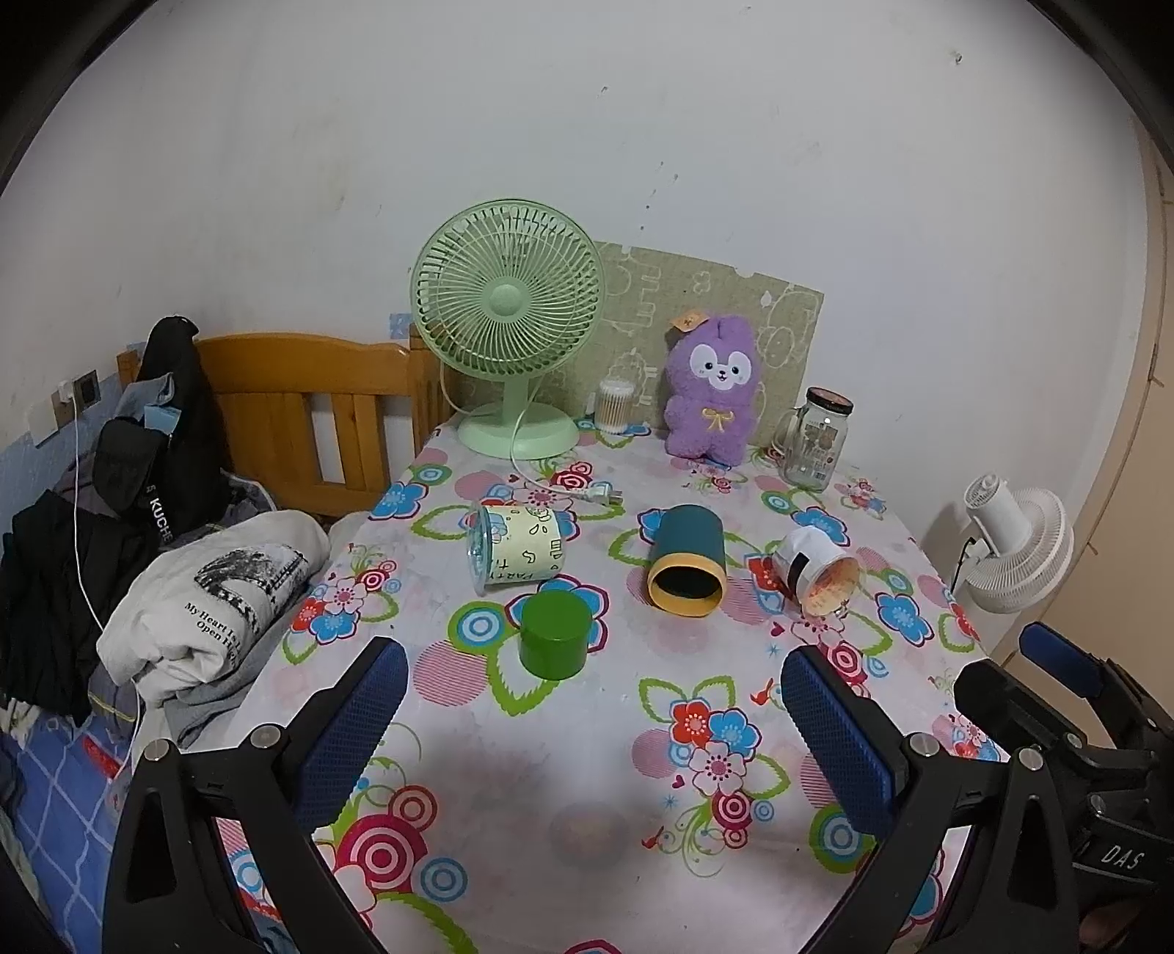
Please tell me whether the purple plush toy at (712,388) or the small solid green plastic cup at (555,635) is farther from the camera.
the purple plush toy
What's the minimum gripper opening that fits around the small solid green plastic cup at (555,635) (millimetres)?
49 mm
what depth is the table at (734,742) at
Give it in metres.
0.282 m
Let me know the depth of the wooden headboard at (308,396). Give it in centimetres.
70.7 cm
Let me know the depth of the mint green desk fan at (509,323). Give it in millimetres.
453 mm
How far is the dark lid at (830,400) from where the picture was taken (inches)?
21.9 in
